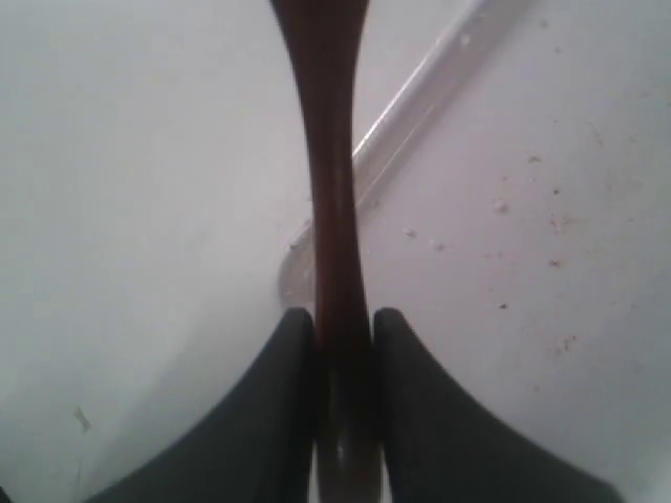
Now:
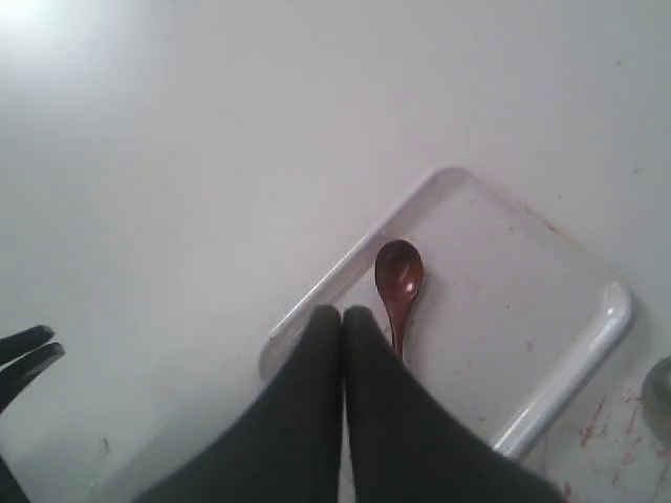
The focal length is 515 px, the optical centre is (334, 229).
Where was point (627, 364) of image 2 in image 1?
out of view
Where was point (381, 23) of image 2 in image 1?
out of view
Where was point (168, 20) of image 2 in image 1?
out of view
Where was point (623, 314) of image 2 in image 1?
out of view
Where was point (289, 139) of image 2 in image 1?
out of view
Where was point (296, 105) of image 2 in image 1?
out of view
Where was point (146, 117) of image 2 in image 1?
out of view
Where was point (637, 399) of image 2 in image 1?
out of view
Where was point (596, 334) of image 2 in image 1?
out of view
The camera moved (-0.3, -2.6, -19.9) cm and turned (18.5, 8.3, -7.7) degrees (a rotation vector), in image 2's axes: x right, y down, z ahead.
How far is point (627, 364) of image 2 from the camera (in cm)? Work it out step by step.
Same point in image 1: out of view, so can't triangulate
Depth by eye: about 39.7 cm
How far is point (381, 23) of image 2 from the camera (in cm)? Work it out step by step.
Same point in image 1: out of view, so can't triangulate
Depth by eye: about 55.4 cm
